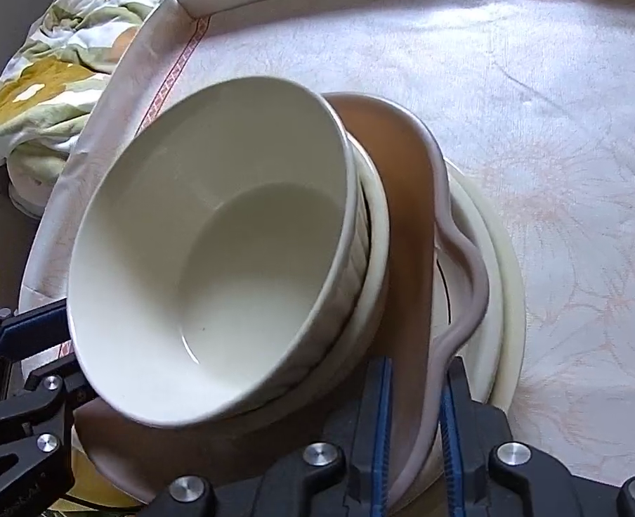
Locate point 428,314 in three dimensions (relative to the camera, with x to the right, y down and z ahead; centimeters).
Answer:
(2.9, 1.5, 10.9)

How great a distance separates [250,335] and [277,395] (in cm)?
4.7

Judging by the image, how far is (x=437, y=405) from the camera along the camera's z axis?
9.7 centimetres

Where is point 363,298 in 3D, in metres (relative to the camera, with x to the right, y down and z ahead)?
(0.012, 0.010, 0.109)

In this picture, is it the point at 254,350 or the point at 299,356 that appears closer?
the point at 299,356

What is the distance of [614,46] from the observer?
0.20 metres

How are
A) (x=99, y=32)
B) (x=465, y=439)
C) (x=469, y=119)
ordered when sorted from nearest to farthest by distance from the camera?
(x=465, y=439) → (x=469, y=119) → (x=99, y=32)

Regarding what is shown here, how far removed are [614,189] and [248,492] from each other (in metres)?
0.21

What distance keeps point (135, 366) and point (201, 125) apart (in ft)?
0.29

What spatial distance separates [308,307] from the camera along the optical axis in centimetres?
14.3

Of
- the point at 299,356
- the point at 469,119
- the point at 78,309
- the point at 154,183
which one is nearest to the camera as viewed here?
the point at 299,356

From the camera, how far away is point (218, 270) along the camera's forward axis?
169 mm

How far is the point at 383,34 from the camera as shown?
277 mm

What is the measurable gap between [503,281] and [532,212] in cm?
6.2

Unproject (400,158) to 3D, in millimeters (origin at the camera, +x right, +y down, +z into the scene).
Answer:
(25, -31, 131)

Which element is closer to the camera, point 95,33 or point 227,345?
point 227,345

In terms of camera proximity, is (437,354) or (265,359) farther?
(265,359)

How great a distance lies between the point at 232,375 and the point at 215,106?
9.6 cm

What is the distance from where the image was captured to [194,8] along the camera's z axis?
375mm

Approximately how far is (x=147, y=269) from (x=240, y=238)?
4.1 cm

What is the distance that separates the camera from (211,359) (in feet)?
0.52

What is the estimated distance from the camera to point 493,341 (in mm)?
132

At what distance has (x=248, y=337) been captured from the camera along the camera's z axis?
0.502 ft
